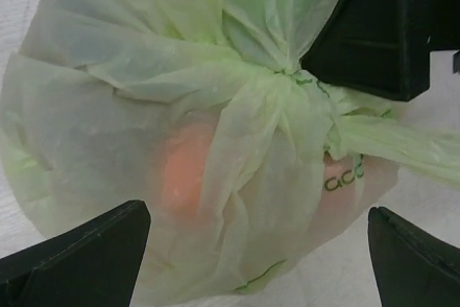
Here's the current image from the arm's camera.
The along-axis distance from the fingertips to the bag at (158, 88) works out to 77 mm.
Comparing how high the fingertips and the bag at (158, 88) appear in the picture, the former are lower.
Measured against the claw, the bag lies left.
